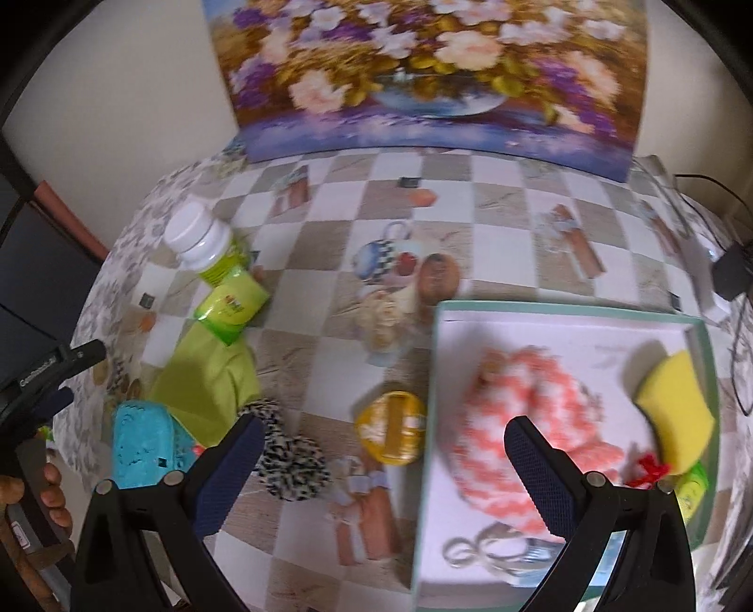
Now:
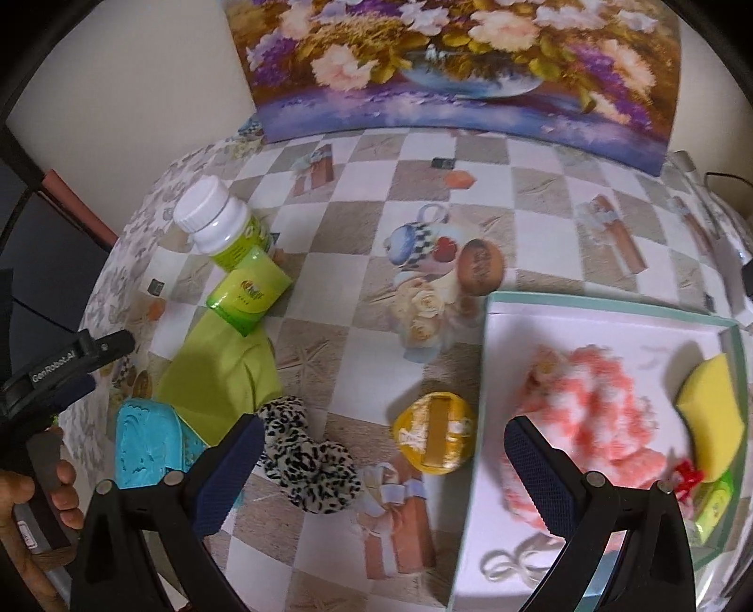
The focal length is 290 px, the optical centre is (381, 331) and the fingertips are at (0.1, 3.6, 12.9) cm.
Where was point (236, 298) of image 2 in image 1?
[220, 311]
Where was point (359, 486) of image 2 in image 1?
[328, 476]
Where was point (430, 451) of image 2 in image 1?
[388, 444]
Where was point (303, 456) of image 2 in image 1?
[278, 448]
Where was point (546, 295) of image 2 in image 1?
[496, 302]
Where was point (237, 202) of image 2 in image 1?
[221, 224]
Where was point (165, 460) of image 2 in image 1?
[159, 452]
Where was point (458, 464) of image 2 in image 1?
[415, 456]
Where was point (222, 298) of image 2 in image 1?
[208, 311]
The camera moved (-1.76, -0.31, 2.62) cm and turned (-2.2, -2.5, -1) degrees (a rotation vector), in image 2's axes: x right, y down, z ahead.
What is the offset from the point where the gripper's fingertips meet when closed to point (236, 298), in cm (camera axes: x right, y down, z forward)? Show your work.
In image 1: (220, 311)
Lens distortion: too large to triangulate
Depth by eye ≈ 21.2 cm
Right of the camera ≈ -11.7 cm
Down from the camera ≈ -2.7 cm
From the fingertips = (right, down, depth) - fingertips = (-11.7, -2.7, 21.2) - (0.1, 3.6, 12.9) = (-11.8, -6.3, 8.3) cm
Is that point where the fingertips would close? no
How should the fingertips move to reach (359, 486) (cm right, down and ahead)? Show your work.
In image 1: (328, 476)
Lens distortion: noticeable, but triangulation still works here
With the camera's turn undone = (328, 476) rotated by (2.2, 2.5, 1) degrees = (339, 461)
Shift in y = 461 - 486 = -25 px
Pixels from centre = 461 - 331 = 130 px
Depth = (focal length · move down - pixels from centre · move ahead) / shift = (290 · (-0.31) - 130 · 2.62) / (-25) = (-89.9 - 340.6) / (-25) = -430.5 / (-25) = 17.2 cm
Right of the camera ≈ -1.5 cm
Down from the camera ≈ 10.2 cm
From the fingertips = (right, down, depth) - fingertips = (-1.5, 10.2, 17.2) - (0.1, 3.6, 12.9) = (-1.6, 6.6, 4.3) cm
Is that point where the fingertips would close? no
